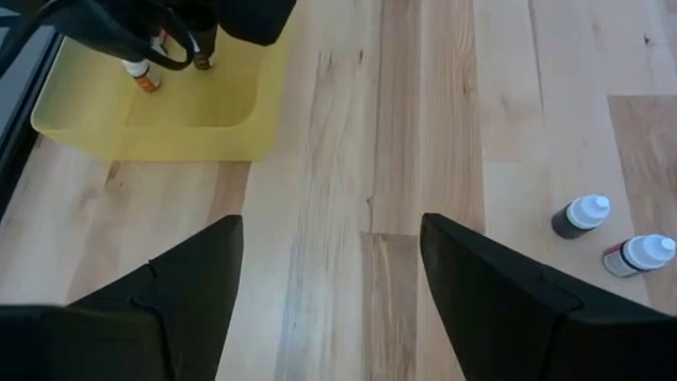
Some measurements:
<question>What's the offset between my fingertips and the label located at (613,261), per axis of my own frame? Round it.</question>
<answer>18 cm to the right, 8 cm down and 10 cm forward in the hand's frame.</answer>
